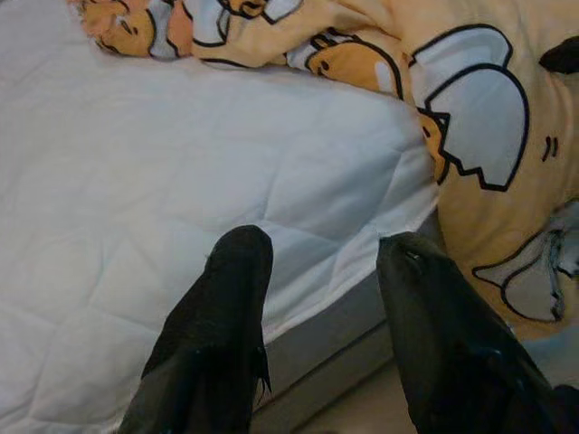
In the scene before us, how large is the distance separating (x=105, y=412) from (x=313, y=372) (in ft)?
1.01

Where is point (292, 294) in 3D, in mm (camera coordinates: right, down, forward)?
(2, 82, 390)

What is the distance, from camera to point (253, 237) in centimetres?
9.1

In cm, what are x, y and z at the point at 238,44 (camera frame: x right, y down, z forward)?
(-6.6, -21.8, 46.0)

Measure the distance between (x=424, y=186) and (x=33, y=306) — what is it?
1.410 feet

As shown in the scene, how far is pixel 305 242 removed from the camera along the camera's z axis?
0.38 m

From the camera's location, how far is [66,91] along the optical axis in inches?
23.38

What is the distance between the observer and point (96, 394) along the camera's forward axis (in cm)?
36.8

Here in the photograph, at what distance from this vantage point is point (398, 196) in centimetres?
39.0

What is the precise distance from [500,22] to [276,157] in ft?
0.88

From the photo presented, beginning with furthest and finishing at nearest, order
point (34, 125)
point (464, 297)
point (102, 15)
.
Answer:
point (102, 15), point (34, 125), point (464, 297)

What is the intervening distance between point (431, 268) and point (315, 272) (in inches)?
12.57

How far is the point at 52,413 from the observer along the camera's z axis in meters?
0.36

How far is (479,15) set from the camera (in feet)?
1.20

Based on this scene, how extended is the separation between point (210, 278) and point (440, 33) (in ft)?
1.21

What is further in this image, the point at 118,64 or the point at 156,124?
the point at 118,64

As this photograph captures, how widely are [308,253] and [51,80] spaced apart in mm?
571

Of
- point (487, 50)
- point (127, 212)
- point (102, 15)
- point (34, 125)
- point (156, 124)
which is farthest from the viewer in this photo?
point (102, 15)

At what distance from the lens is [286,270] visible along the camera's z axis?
381 millimetres

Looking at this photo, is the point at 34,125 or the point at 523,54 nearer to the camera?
the point at 523,54

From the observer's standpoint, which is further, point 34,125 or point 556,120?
point 34,125

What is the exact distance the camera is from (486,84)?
343 millimetres

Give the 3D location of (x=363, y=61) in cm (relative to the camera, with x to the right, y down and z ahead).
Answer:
(7.8, -16.7, 39.1)
